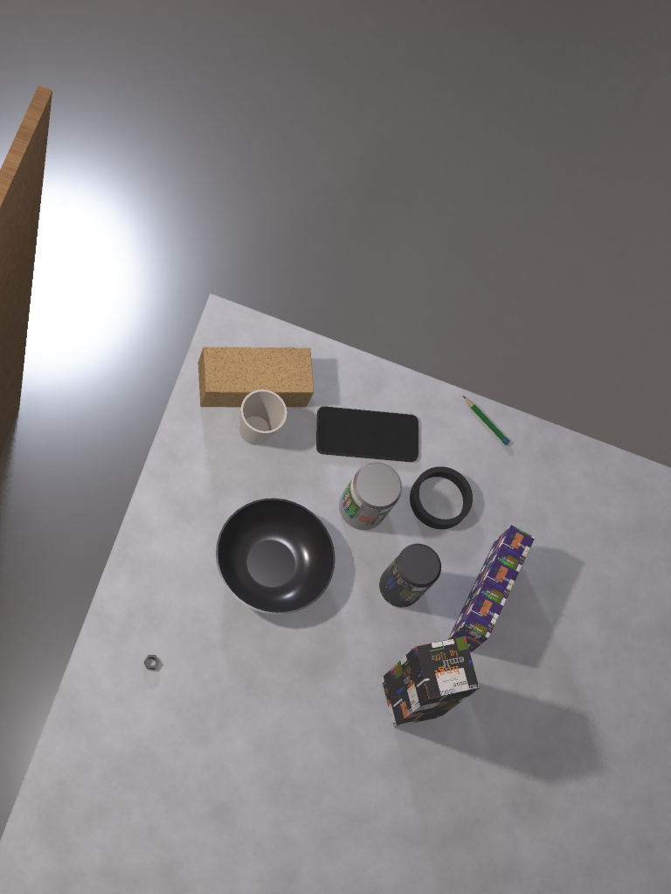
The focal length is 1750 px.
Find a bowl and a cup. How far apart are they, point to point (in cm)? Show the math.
Bowl: at (275, 556), depth ≈ 260.4 cm
Cup: at (261, 416), depth ≈ 266.9 cm
Difference in the image plane ≈ 21.2 cm
Depth difference = 266.9 − 260.4 = 6.5 cm
Distance = √(difference in the image plane² + depth difference²) = √(21.2² + 6.5²) = 22.2 cm
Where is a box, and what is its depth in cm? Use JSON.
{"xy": [430, 681], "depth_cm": 237.4}
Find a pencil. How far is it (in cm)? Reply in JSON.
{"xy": [487, 422], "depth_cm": 274.4}
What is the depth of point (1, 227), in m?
2.355
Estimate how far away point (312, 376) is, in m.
2.649
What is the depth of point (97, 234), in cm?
363.5
